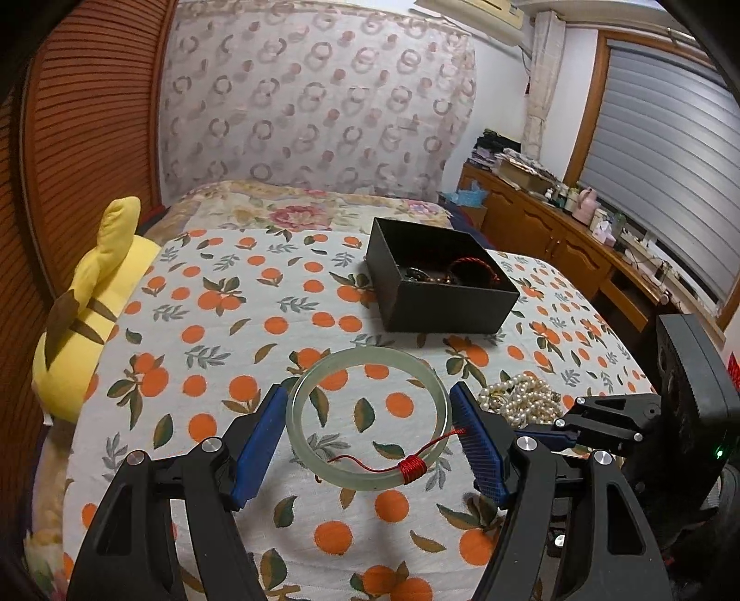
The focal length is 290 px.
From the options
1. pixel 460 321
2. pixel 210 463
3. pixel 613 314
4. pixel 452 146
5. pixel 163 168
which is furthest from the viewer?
pixel 452 146

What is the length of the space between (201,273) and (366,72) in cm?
203.7

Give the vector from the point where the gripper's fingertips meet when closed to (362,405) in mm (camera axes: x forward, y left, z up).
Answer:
(65, 4, -30)

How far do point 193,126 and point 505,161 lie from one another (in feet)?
7.30

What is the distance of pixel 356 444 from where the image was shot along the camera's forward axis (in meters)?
0.17

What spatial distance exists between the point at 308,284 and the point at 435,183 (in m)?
2.21

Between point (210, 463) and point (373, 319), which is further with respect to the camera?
point (373, 319)

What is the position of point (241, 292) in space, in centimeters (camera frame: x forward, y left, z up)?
(25.8, 12.5, 2.2)

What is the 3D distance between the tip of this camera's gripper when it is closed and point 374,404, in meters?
0.07

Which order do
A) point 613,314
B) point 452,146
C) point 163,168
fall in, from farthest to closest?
point 452,146
point 163,168
point 613,314

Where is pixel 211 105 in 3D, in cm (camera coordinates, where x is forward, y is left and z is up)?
(131.9, 108.3, 143.6)

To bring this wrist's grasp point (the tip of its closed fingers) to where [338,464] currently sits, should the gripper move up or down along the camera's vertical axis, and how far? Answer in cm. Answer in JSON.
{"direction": "down", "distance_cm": 5.8}

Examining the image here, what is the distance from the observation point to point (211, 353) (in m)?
0.20

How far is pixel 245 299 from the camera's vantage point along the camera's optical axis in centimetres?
25.2

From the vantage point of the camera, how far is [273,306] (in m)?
0.25

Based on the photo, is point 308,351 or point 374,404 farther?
point 308,351

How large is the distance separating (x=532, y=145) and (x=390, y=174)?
1.19m

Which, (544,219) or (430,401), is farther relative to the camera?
(544,219)

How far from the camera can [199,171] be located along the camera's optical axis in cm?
161.5

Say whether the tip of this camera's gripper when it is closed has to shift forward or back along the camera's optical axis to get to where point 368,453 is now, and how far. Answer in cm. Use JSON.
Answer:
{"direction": "forward", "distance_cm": 3.8}

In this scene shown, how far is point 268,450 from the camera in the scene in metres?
0.09

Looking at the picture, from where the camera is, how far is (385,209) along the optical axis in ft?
4.35

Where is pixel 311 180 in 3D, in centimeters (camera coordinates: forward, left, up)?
(193.4, 43.4, 101.1)

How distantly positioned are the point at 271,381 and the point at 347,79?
2.11m

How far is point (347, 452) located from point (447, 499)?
0.07 m

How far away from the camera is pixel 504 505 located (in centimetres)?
5.7

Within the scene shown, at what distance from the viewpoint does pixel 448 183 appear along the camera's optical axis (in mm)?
2194
